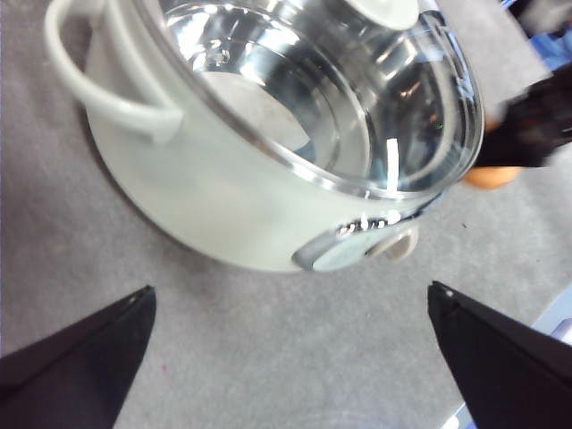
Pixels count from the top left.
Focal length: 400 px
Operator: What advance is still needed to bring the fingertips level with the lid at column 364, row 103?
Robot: About 10.2 in.
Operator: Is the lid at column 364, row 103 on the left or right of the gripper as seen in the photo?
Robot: Right.
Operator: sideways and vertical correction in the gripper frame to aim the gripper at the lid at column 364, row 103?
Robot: Right 2.5 in, up 1.5 in.
